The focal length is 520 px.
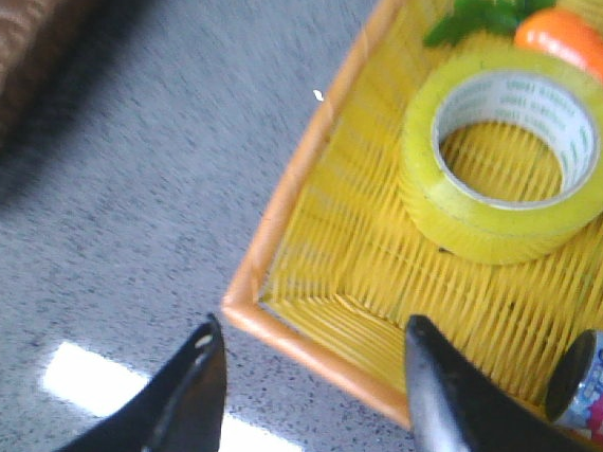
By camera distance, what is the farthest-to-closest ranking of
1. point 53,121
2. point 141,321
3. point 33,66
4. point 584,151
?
point 53,121 > point 33,66 > point 141,321 > point 584,151

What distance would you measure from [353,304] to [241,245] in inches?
3.28

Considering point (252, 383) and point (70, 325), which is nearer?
point (252, 383)

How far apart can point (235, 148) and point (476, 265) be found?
6.89 inches

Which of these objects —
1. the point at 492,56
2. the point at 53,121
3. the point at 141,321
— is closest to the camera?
the point at 492,56

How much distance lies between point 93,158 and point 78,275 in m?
0.085

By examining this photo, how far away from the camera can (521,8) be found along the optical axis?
319 millimetres

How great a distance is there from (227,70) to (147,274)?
0.519ft

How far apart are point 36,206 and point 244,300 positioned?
0.199 m

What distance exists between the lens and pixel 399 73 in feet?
1.041

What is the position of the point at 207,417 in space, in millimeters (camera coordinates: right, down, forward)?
(-17, 35, 96)

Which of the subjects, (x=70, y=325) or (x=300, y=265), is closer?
(x=300, y=265)

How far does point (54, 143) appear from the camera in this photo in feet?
1.251

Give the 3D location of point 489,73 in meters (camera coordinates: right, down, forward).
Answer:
(0.105, -0.085, 0.287)

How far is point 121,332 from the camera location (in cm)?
32.7

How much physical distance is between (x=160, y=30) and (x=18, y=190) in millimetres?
158

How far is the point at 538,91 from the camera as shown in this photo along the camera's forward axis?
11.23 inches

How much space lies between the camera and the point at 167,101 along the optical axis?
1.243 feet

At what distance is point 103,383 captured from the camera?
319 millimetres

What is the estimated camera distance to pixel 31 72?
35.3 centimetres

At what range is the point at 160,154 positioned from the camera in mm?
365

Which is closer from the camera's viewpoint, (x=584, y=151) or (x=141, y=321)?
(x=584, y=151)

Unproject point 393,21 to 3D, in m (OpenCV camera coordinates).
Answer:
(0.054, -0.120, 0.304)
